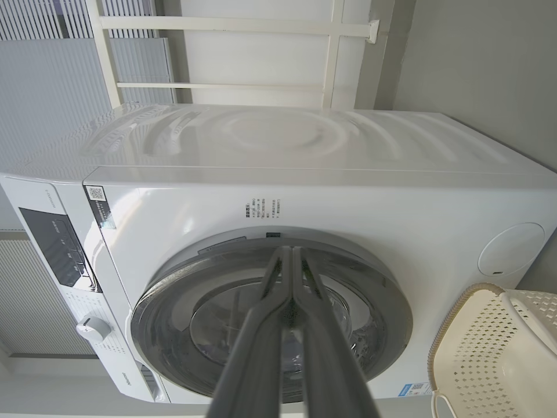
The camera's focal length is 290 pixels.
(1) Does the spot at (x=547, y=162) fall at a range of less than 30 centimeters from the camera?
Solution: No.
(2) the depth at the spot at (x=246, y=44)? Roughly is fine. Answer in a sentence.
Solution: The spot at (x=246, y=44) has a depth from the camera of 98 centimeters.
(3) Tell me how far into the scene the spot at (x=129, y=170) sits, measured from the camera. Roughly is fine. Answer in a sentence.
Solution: From the lens, the spot at (x=129, y=170) is about 36 centimeters away.
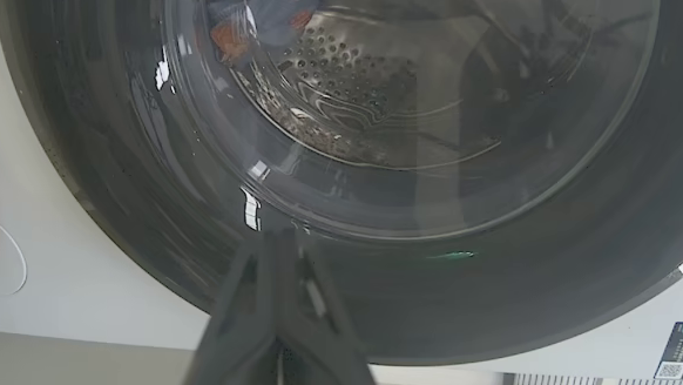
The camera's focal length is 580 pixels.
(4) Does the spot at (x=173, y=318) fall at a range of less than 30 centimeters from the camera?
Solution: No.
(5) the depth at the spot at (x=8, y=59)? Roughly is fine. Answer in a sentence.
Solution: The spot at (x=8, y=59) has a depth from the camera of 35 centimeters.
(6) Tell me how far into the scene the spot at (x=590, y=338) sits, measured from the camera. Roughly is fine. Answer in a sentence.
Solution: From the lens, the spot at (x=590, y=338) is about 46 centimeters away.
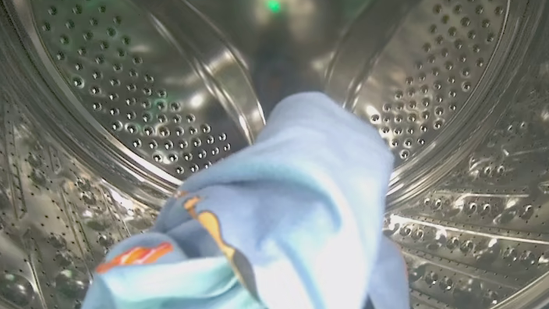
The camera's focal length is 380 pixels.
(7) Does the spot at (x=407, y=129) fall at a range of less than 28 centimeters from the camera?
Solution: No.
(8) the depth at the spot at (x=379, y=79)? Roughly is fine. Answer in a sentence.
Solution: The spot at (x=379, y=79) has a depth from the camera of 37 centimeters.
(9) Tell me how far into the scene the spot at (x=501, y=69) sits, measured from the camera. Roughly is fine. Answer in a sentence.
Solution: From the lens, the spot at (x=501, y=69) is about 33 centimeters away.
